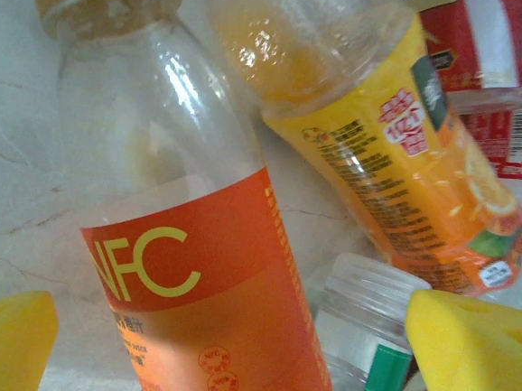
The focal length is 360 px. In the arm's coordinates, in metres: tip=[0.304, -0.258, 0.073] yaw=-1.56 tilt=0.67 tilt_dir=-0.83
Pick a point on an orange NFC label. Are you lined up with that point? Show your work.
Orange NFC label: pixel (201, 282)
Spot straight below the gripper: (230, 309)
Error right in the picture ≈ -0.010 m
Error up in the picture ≈ 0.010 m
Picture right, in the arm's axes = (cos(yaw), sin(yaw)) = (cos(-1.56), sin(-1.56)) = (0.011, -1.000)
Picture up, in the arm's axes = (-sin(yaw), cos(yaw)) = (1.000, 0.011)
Move = error right * picture right + error up * picture up = -0.010 * (0.011, -1.000) + 0.010 * (1.000, 0.011) = (0.010, 0.010) m
New position = tip + move = (0.304, -0.258) + (0.010, 0.010) = (0.314, -0.248) m
Length of the move = sqrt(0.010^2 + 0.010^2) = 0.014 m
Lined up (within 0.02 m)? 0.014 < 0.02, so yes
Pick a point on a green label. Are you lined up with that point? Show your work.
Green label: pixel (426, 79)
Spot straight below the gripper: (230, 309)
Error right in the picture ≈ 0.069 m
Error up in the picture ≈ 0.065 m
Picture right, in the arm's axes = (cos(yaw), sin(yaw)) = (cos(-1.56), sin(-1.56)) = (0.011, -1.000)
Picture up, in the arm's axes = (-sin(yaw), cos(yaw)) = (1.000, 0.011)
Move = error right * picture right + error up * picture up = 0.069 * (0.011, -1.000) + 0.065 * (1.000, 0.011) = (0.066, -0.068) m
New position = tip + move = (0.304, -0.258) + (0.066, -0.068) = (0.370, -0.326) m
Length of the move = sqrt(0.066^2 + (-0.068)^2) = 0.095 m
Lined up (within 0.02 m)? 0.095 >= 0.02, so no
